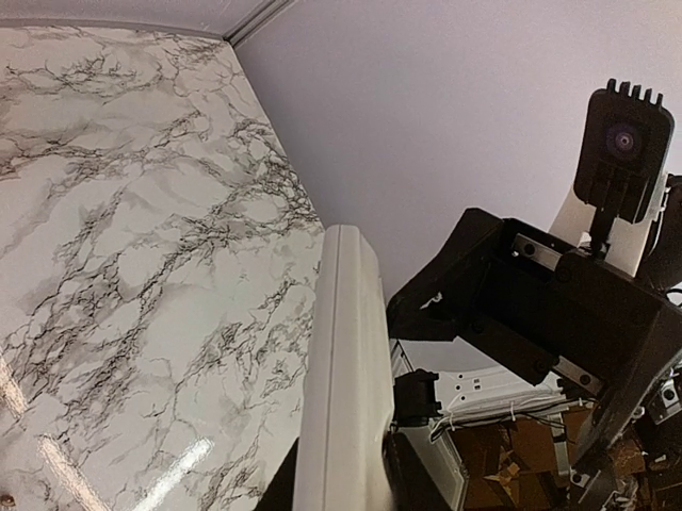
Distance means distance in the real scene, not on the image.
The distance of point (336, 437) from point (183, 302) is about 377 mm.
Of point (424, 142) and point (465, 348), the one farther from the camera is point (465, 348).
Along the camera's viewing axis, point (285, 61) is 649 mm out.
